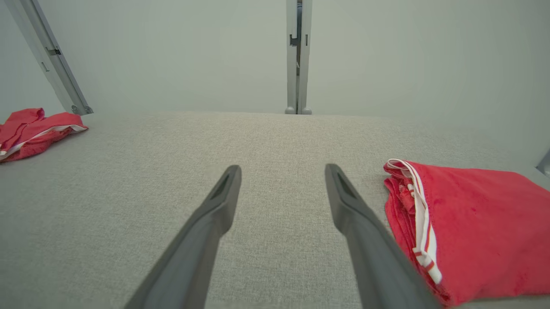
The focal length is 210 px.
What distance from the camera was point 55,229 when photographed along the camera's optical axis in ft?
0.831

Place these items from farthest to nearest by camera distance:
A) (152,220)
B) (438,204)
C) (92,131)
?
(92,131), (152,220), (438,204)

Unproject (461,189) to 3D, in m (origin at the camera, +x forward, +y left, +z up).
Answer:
(0.248, -0.223, -0.044)

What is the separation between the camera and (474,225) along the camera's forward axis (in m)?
0.213

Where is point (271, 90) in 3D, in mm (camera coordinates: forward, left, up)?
(859, 14, 253)

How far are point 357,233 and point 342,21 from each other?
0.793 metres

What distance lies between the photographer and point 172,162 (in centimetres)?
34.6

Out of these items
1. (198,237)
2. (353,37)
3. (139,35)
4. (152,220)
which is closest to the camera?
(198,237)

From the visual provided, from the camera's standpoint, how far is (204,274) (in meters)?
0.065

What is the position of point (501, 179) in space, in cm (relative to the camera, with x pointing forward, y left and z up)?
(25.6, -28.6, -3.4)

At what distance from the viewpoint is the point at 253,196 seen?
281mm

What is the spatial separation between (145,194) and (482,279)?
0.380m

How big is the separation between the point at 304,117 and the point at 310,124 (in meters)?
0.055

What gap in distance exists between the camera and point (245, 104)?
2.982 feet

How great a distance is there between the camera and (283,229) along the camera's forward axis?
9.49 inches

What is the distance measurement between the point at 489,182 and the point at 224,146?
38.1cm

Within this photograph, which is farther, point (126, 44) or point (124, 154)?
point (126, 44)

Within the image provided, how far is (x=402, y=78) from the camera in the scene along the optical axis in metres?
0.748

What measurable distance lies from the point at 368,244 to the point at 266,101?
2.819 ft

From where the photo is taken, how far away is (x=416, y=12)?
63.7 cm

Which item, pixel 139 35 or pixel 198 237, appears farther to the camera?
pixel 139 35

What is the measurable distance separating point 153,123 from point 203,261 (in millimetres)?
501

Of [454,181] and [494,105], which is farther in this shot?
[494,105]
